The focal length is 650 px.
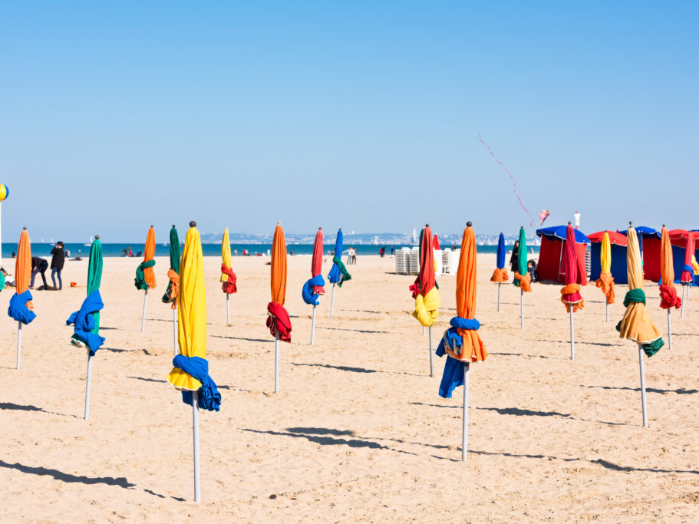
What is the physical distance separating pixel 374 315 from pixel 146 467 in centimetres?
1477

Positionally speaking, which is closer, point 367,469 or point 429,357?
point 367,469

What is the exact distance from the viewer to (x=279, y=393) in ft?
35.6

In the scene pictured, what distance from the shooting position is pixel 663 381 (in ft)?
38.9

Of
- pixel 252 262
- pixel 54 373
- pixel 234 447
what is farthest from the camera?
pixel 252 262

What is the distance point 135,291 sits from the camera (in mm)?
29318

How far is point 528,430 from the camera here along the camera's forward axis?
8.96 m

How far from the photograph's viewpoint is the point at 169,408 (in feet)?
32.2

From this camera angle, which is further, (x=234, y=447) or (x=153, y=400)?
(x=153, y=400)

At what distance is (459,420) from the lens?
9.53 m

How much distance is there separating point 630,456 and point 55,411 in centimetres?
788

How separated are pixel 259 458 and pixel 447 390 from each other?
2431 millimetres

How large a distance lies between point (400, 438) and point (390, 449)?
507mm

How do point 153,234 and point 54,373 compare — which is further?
point 153,234

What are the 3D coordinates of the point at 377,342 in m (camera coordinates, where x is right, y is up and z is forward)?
(0.71, -2.03, 16.32)

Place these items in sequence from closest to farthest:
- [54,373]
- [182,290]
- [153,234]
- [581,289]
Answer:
1. [182,290]
2. [54,373]
3. [153,234]
4. [581,289]

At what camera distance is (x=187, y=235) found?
6.36 metres

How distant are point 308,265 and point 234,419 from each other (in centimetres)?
4667

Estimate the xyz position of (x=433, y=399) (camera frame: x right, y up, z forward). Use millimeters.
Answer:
(1381, -2272, 10734)

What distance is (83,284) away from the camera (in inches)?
1286

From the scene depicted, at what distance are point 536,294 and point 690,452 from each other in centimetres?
2167

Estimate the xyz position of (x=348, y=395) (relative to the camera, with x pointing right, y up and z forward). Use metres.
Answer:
(-0.01, -2.23, 10.81)

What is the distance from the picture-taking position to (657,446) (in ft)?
26.8
